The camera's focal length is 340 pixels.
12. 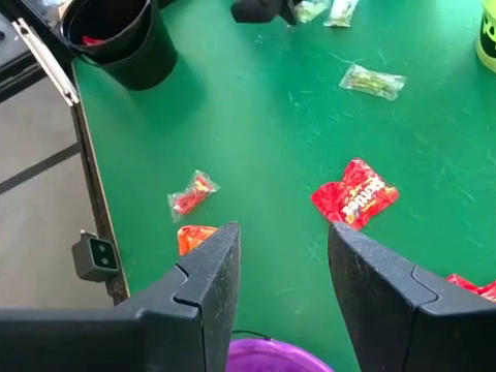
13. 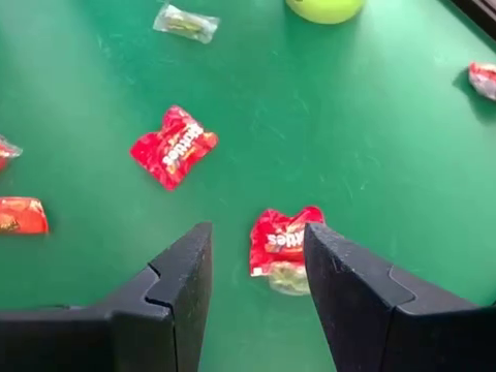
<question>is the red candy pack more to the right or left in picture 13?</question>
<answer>Left.</answer>
